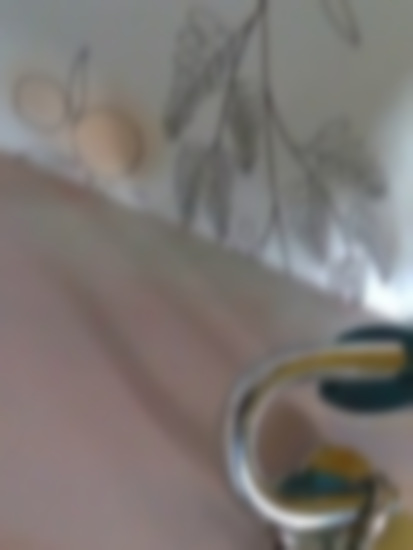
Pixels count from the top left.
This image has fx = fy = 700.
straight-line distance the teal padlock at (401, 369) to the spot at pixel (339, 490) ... 19 mm
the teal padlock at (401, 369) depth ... 83 mm
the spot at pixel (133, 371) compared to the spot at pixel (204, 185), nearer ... the spot at pixel (133, 371)
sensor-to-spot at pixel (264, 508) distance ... 80 mm
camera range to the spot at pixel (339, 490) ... 89 mm
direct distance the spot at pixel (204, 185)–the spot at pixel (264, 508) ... 55 mm
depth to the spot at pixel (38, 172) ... 112 mm
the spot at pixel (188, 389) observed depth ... 96 mm
